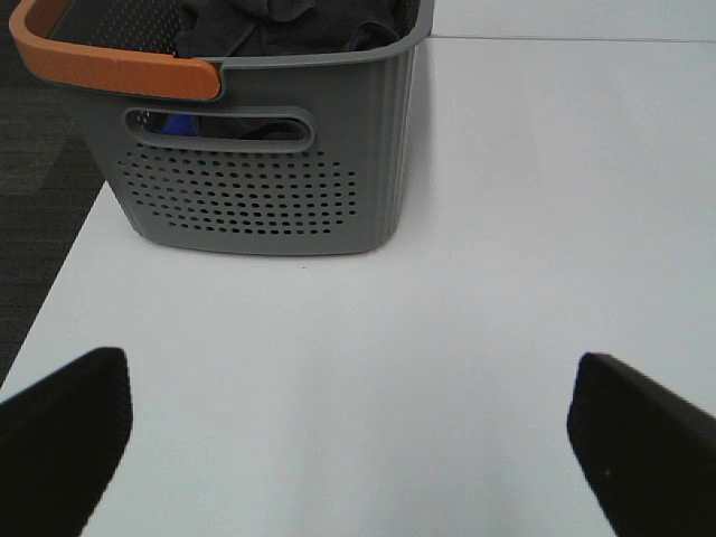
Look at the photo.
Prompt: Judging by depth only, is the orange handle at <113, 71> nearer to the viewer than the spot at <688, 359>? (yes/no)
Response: yes

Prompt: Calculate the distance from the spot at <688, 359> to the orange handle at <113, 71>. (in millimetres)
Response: 423 millimetres

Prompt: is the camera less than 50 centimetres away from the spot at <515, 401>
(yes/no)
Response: yes

